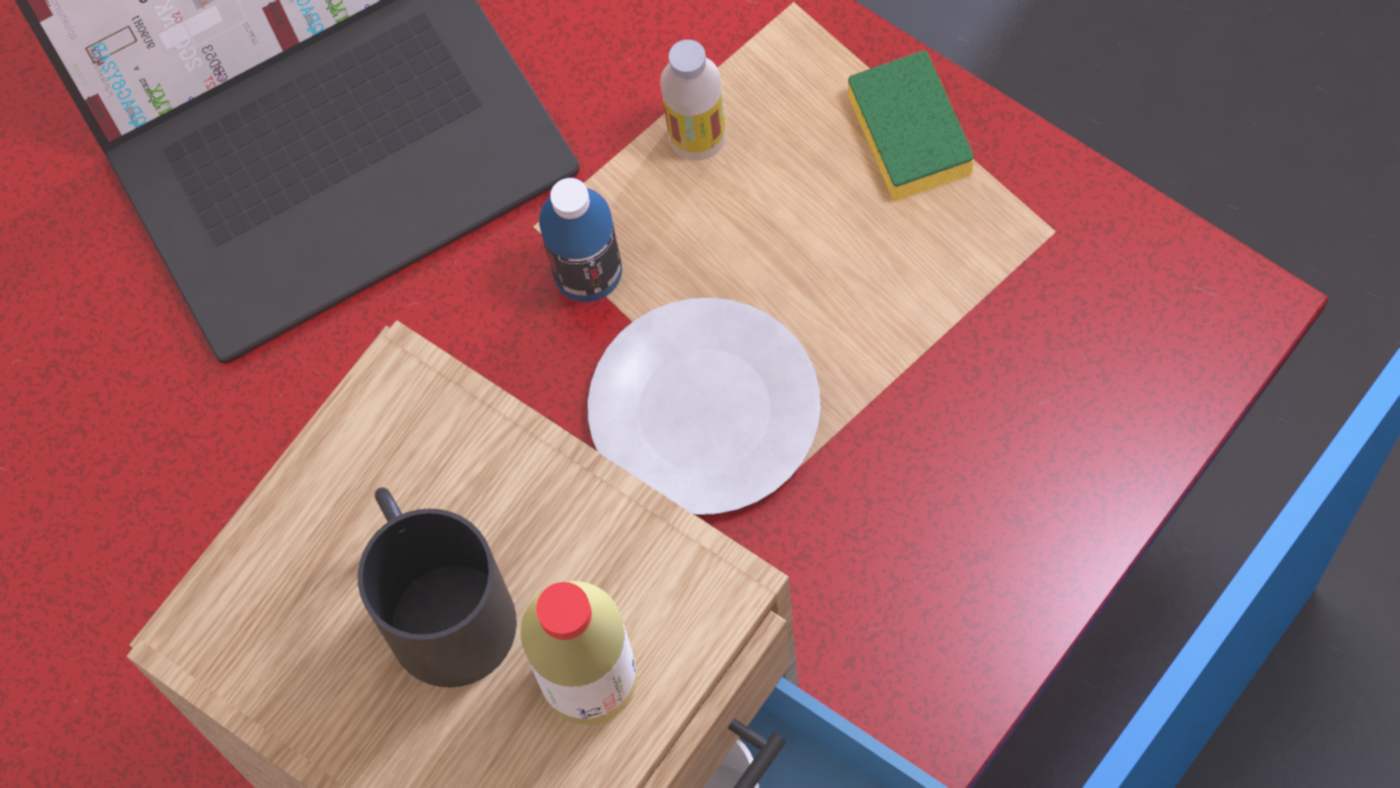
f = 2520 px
Prompt: How far away from the viewer does the laptop @ (300, 141) sit? Answer in a sentence.
Response: The camera is separated from the laptop @ (300, 141) by 2.22 m.

Prompt: What's the distance to the sponge @ (910, 125) from the camera position? Answer in a sentence.
Response: The sponge @ (910, 125) lies at roughly 2.17 m from the camera.

Prompt: Estimate the distance between the camera and the bottle @ (580, 242). Answer in a sentence.
Response: In camera coordinates, the bottle @ (580, 242) has a depth of 2.06 m.

Prompt: which is nearer, the point at (584, 745) or the point at (479, 210)
Answer in a sentence.
Response: Of the two, the point at (584, 745) and the point at (479, 210), the one nearest the camera is the point at (584, 745).

Prompt: distance camera the point at (745, 538)
Answer in a sentence.
Response: Measured from the camera, the point at (745, 538) is 2.08 m away.

Prompt: Estimate the distance between the camera and the point at (167, 211). Answer in a sentence.
Response: The scene depth at the point at (167, 211) is 2.21 m.

Prompt: Camera distance of the point at (233, 303)? Answer in a sentence.
Response: By my estimate, the point at (233, 303) is 2.17 m from the camera.

Prompt: I'm wondering how far the bottle @ (580, 242) is from the sponge @ (910, 125). Answer in a sentence.
Response: The straight-line distance between the sponge @ (910, 125) and the bottle @ (580, 242) is 0.32 m.

